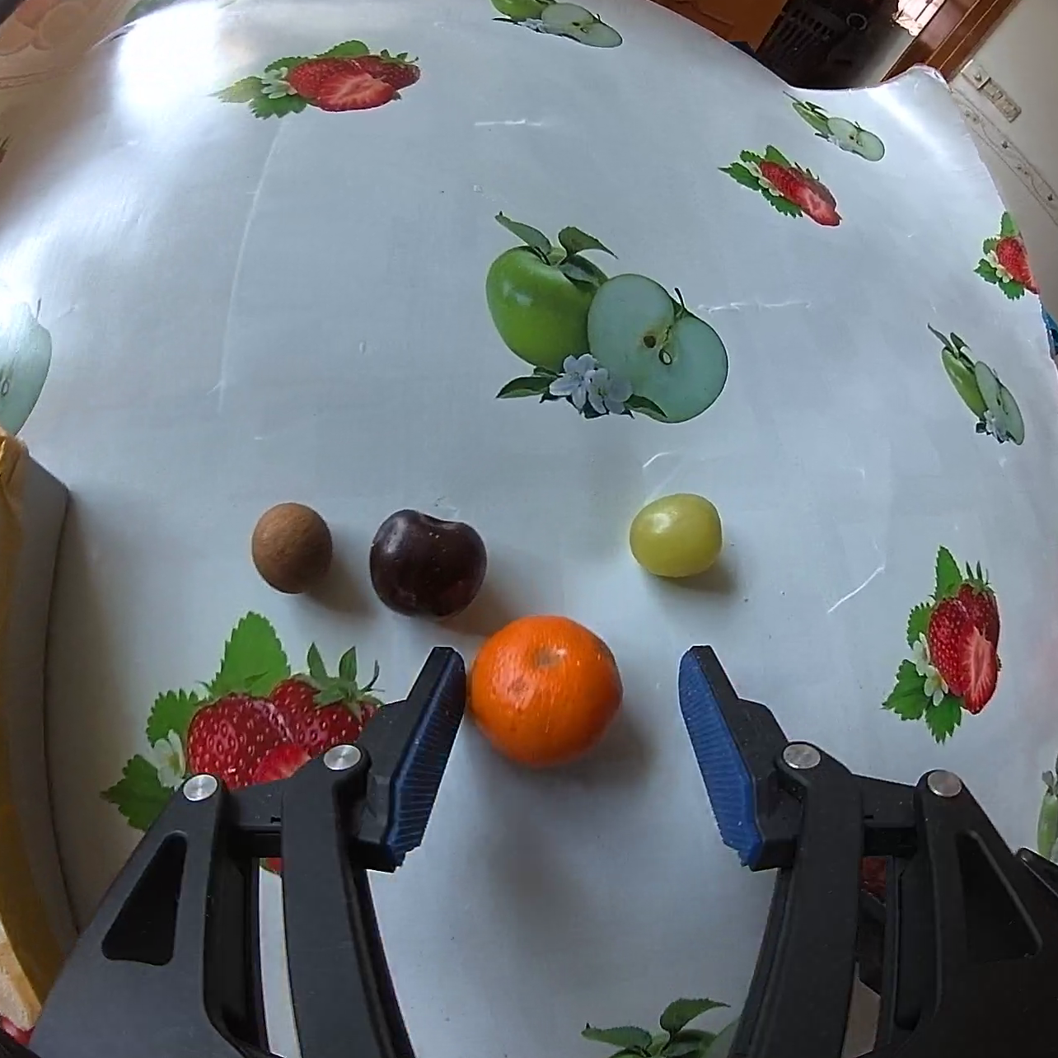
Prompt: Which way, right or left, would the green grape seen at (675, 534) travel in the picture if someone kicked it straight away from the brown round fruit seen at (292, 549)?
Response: Right.

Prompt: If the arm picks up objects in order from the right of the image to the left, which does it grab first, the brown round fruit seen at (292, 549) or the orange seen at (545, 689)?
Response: The orange.

